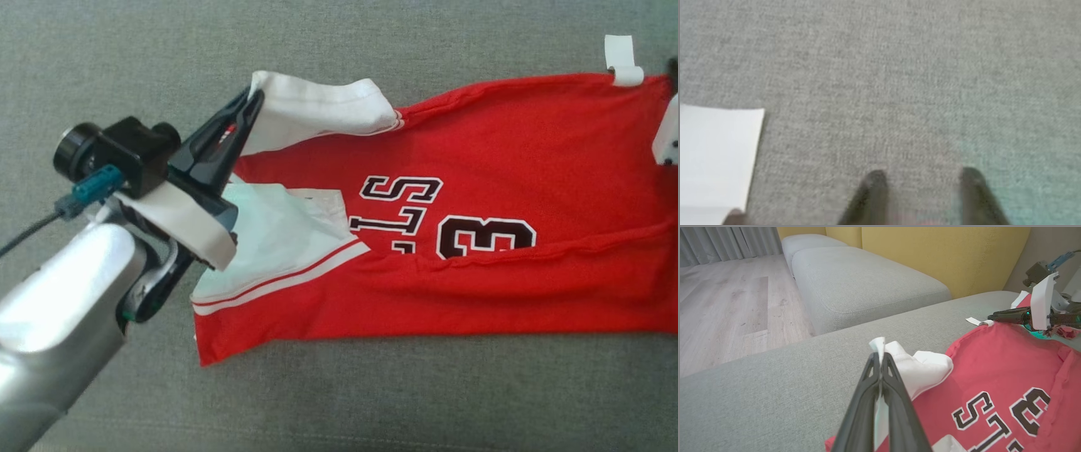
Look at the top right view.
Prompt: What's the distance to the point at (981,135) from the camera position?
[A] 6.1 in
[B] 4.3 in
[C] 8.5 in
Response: [B] 4.3 in

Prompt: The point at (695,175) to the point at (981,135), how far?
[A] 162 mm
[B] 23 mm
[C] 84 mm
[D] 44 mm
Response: [C] 84 mm

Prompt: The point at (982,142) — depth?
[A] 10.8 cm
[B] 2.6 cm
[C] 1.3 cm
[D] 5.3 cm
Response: [A] 10.8 cm

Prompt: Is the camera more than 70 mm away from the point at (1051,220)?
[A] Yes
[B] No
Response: [A] Yes

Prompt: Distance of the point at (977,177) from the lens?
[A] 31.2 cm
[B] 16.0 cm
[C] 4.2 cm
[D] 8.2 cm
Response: [D] 8.2 cm

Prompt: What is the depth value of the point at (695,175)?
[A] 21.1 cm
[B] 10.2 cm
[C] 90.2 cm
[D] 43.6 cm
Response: [B] 10.2 cm

